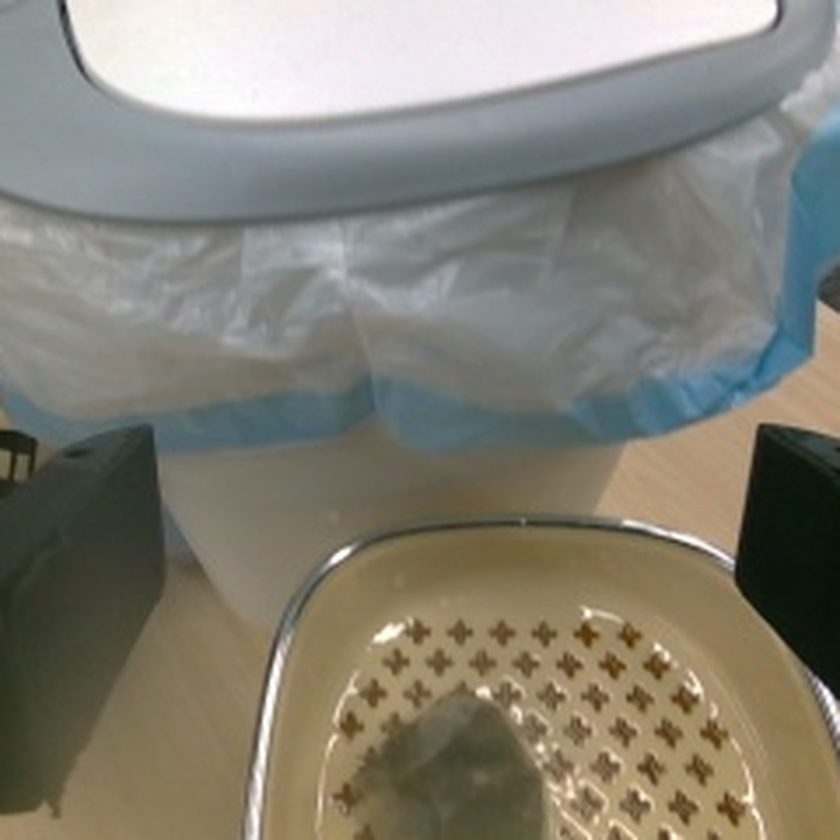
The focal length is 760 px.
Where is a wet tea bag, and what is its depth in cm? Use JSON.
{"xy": [449, 778], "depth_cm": 19.1}
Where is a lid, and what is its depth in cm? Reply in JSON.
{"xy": [120, 110], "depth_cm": 13.7}
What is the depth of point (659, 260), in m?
0.155
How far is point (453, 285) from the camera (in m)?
0.142
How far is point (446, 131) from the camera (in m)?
0.133
